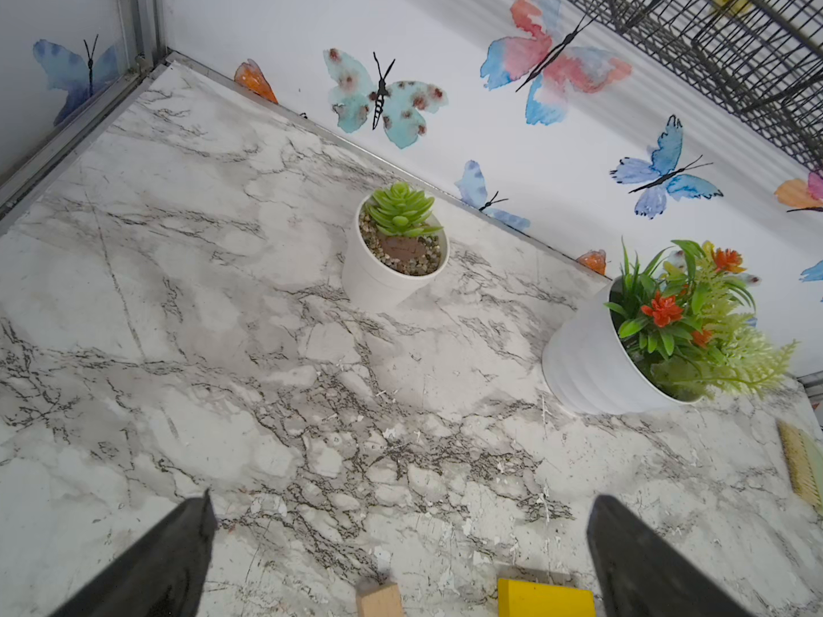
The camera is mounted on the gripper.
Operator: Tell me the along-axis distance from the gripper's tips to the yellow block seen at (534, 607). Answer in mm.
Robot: 110mm
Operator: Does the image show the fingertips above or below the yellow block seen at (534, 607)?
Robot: above
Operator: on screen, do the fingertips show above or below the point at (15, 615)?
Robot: above
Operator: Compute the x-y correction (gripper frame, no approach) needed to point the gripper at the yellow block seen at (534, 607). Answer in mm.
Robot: 116mm to the right; 269mm down
